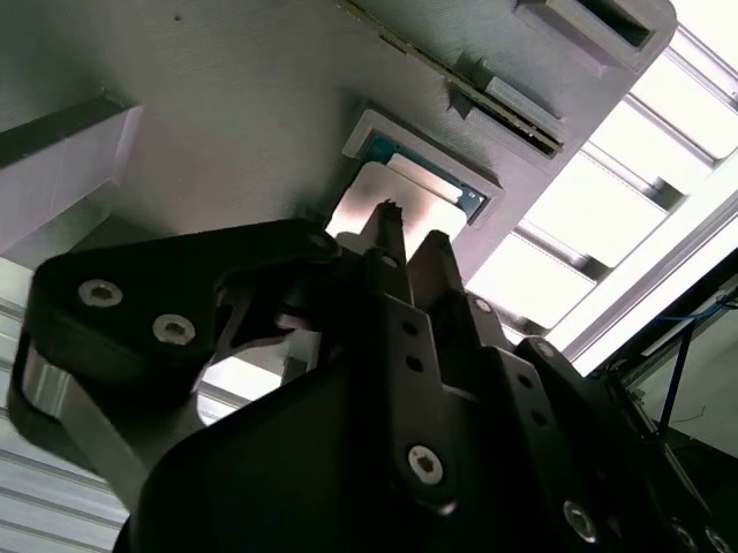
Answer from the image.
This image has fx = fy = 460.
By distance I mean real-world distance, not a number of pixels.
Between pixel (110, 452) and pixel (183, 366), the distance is 1.6 cm.
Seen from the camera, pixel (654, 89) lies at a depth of 15.7 cm.
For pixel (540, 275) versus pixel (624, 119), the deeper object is pixel (540, 275).
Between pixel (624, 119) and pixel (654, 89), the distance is 1.3 cm.
